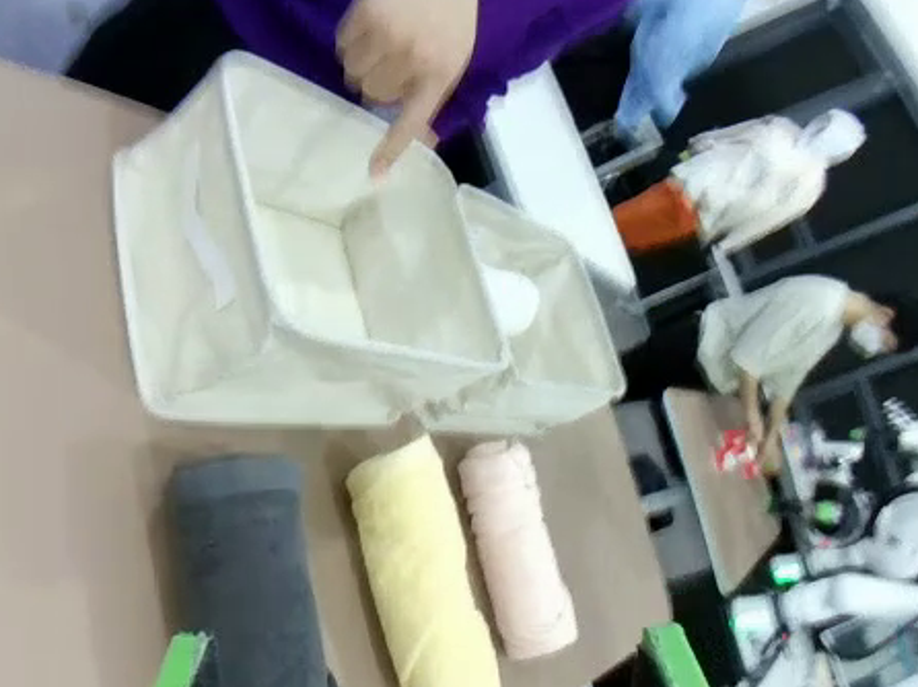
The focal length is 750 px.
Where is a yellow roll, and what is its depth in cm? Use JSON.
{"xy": [412, 541], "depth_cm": 56.2}
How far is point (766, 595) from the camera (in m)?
2.02
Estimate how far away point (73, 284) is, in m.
0.45
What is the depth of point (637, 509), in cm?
116.9
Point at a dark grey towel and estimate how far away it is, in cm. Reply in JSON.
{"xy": [235, 507], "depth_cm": 41.6}
